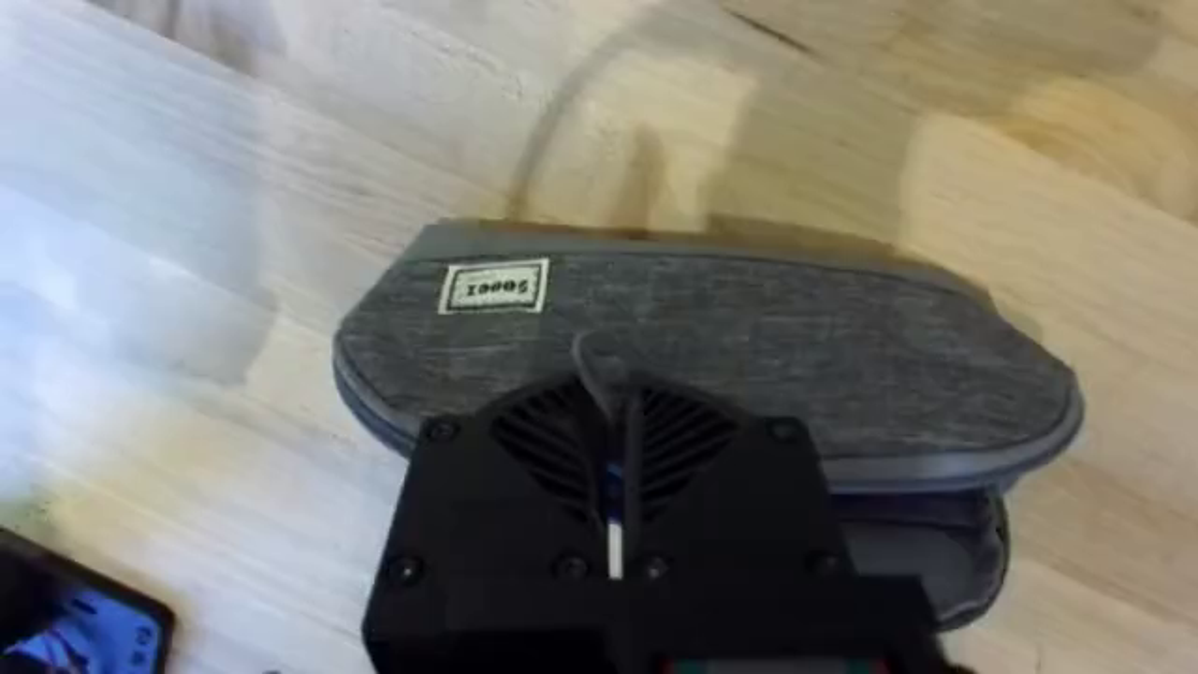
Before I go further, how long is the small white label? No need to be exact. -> 34 mm.
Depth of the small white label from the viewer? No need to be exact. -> 228 mm.
